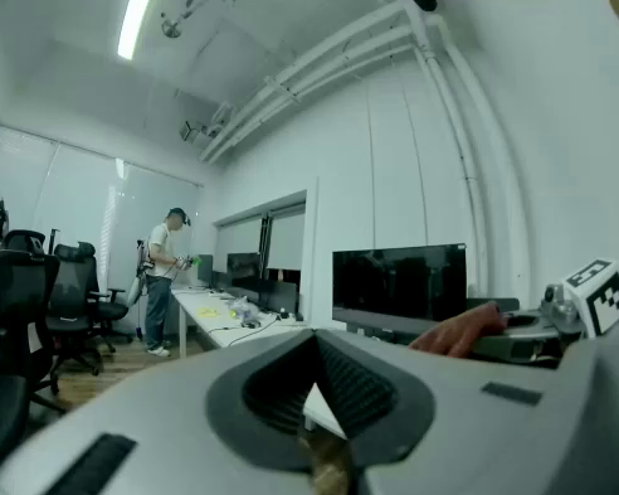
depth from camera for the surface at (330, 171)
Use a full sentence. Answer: The distance from the camera to the surface at (330, 171) is 142 cm.
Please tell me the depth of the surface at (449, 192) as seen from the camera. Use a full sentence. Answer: The distance between the lens and the surface at (449, 192) is 84 cm.
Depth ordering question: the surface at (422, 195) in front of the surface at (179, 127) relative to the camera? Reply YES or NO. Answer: YES
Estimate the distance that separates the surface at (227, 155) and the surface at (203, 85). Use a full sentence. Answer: The Euclidean distance from the surface at (227, 155) to the surface at (203, 85) measures 128 cm.
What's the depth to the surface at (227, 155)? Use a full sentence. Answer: Along the camera's viewing axis, the surface at (227, 155) is 313 cm out.
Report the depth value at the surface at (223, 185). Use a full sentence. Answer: Relative to the camera, the surface at (223, 185) sits at a depth of 293 cm.
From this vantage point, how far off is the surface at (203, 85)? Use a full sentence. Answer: Along the camera's viewing axis, the surface at (203, 85) is 207 cm out.
